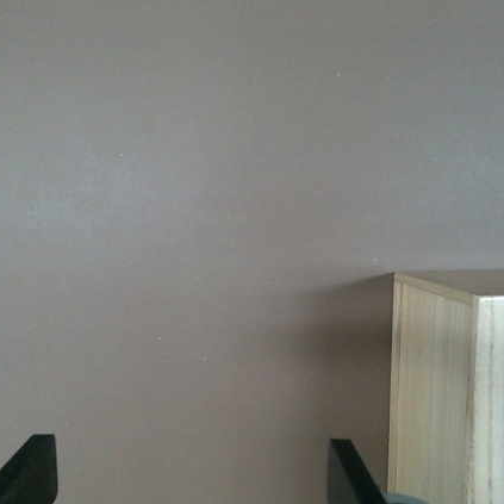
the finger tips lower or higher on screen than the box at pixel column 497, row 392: lower
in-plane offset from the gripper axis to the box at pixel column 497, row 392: 9.9 inches right; 1.9 inches down
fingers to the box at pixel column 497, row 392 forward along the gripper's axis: 9.3 inches
